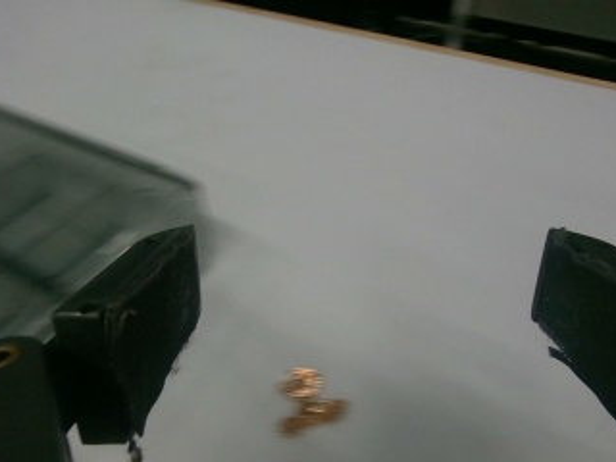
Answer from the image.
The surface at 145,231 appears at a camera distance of 23.2 centimeters.
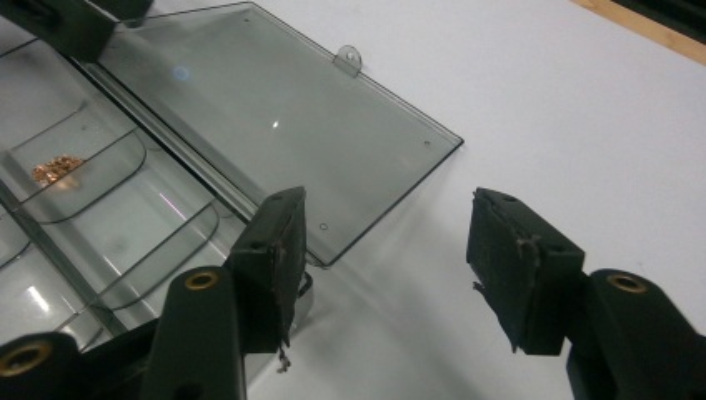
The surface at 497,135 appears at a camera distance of 21.9 centimeters.
